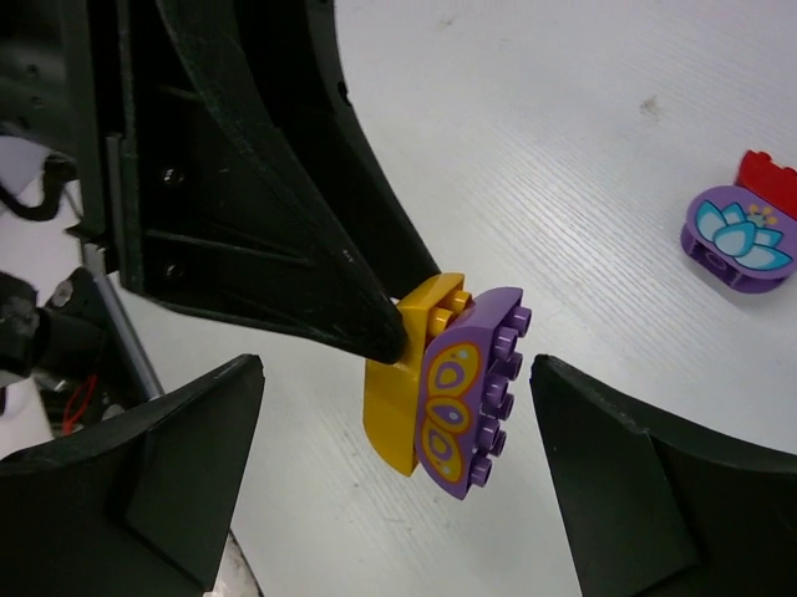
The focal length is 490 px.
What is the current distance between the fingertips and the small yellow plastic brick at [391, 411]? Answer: 1.5 centimetres
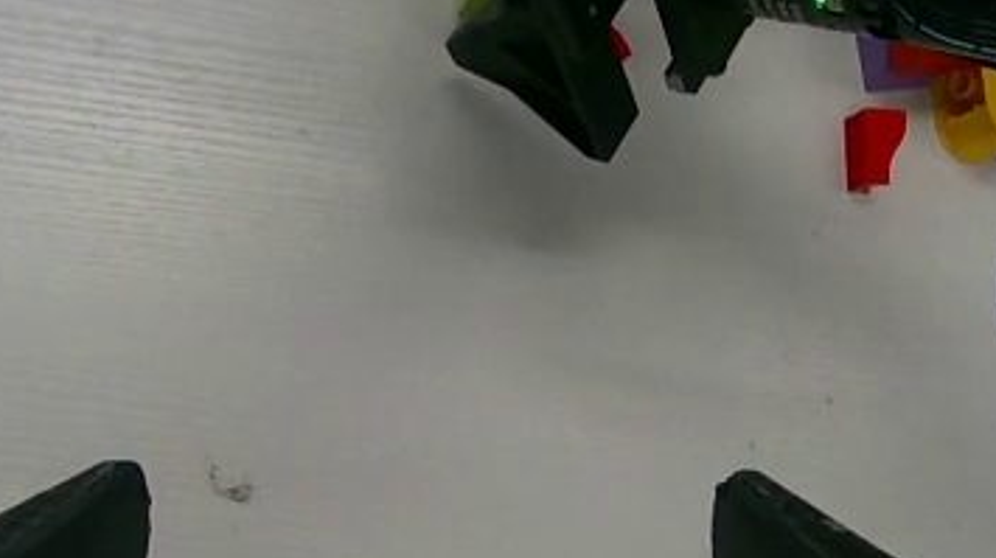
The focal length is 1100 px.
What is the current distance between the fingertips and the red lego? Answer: 34.9 centimetres
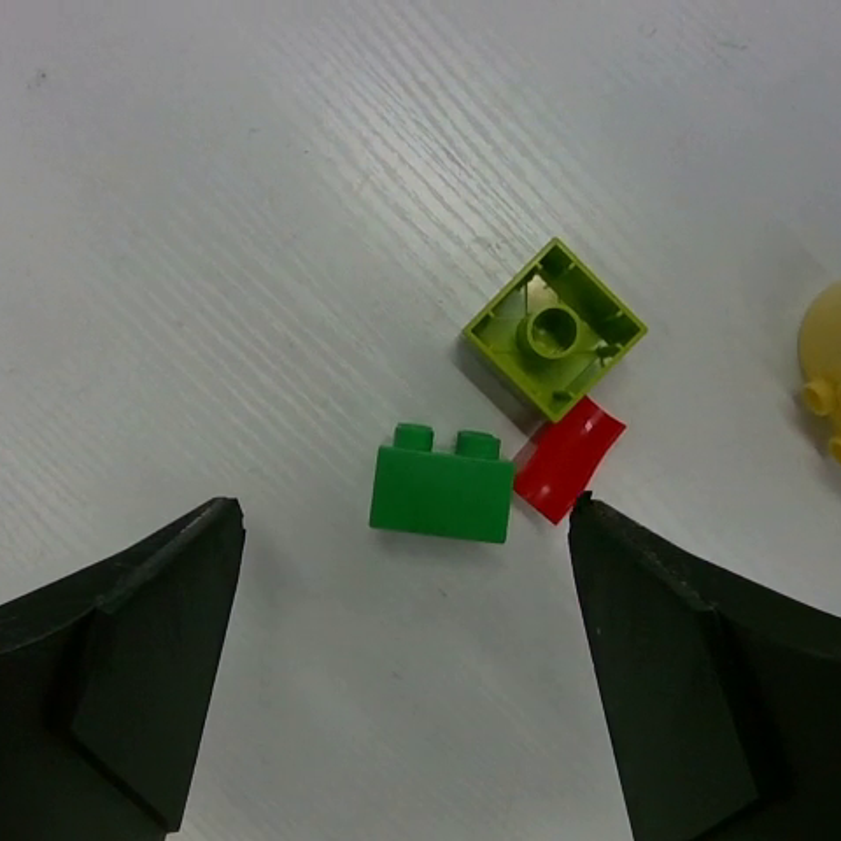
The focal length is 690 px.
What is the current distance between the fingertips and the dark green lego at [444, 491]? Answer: 1.4 centimetres
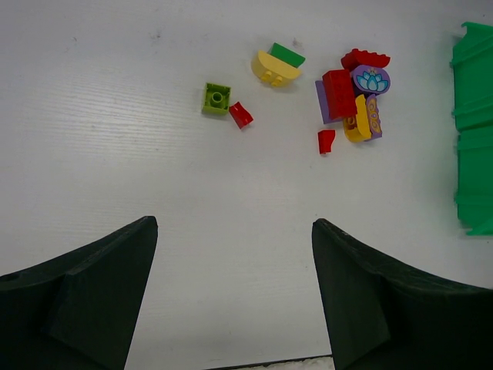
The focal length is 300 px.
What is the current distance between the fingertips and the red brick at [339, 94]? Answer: 31.8 centimetres
